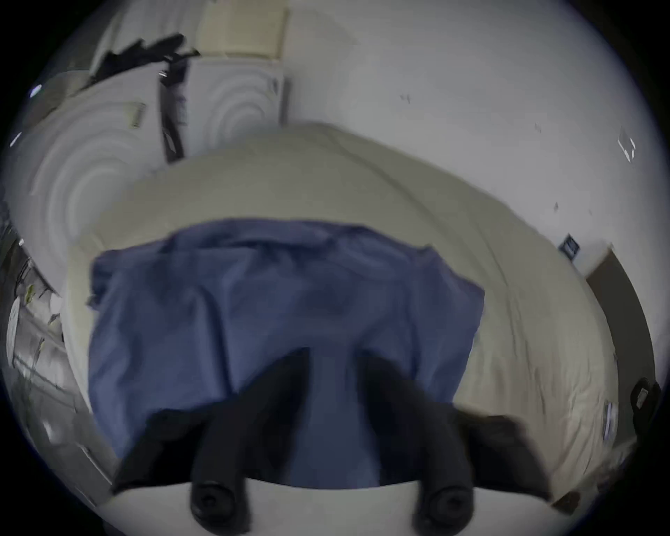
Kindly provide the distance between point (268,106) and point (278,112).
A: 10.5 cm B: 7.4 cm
A
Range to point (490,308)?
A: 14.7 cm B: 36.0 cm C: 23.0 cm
C
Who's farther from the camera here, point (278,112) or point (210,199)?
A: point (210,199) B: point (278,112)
B
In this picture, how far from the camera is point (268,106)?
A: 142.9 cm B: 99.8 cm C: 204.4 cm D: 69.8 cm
D
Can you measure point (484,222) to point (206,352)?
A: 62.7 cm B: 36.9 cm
A
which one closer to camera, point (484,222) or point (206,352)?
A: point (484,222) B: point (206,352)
B
